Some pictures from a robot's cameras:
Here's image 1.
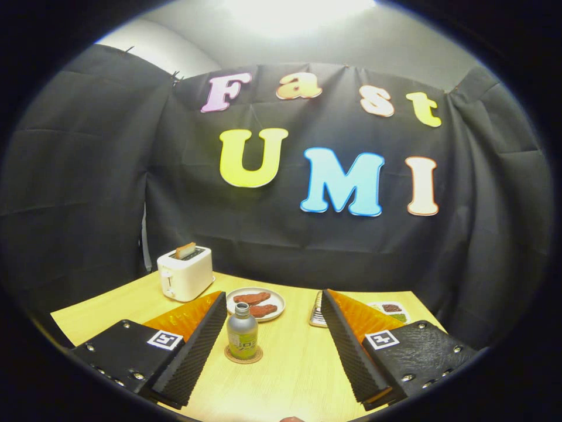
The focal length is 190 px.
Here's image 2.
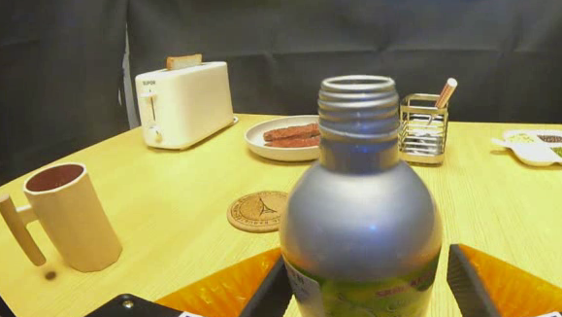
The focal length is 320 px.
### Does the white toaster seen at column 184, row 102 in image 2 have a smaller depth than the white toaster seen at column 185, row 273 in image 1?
No

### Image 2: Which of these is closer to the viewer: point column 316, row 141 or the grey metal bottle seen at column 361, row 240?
The grey metal bottle seen at column 361, row 240

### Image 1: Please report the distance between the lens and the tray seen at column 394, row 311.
45.9 cm

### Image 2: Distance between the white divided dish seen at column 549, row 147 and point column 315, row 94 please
57.5 cm

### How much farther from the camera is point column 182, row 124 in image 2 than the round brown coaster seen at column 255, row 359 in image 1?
31.9 cm

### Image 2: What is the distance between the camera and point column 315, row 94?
80.4 cm

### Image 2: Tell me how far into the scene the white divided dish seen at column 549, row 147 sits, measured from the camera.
35.9 cm

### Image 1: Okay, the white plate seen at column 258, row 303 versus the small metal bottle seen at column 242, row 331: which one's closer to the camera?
The small metal bottle

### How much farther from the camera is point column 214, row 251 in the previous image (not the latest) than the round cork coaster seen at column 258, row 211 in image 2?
49.9 cm

